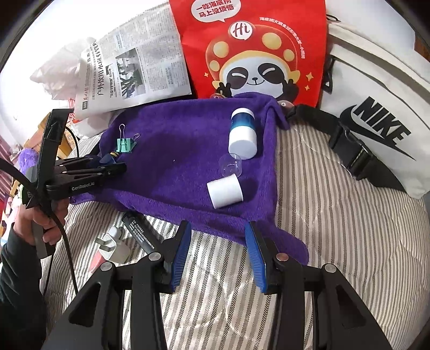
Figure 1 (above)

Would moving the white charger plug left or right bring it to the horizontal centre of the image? right
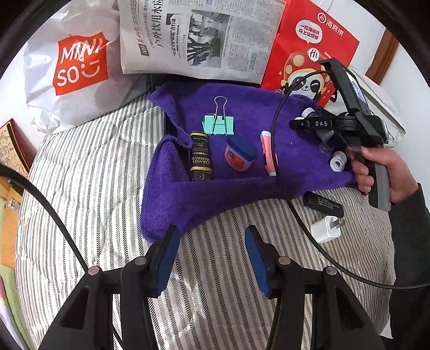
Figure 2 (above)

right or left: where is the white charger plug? right
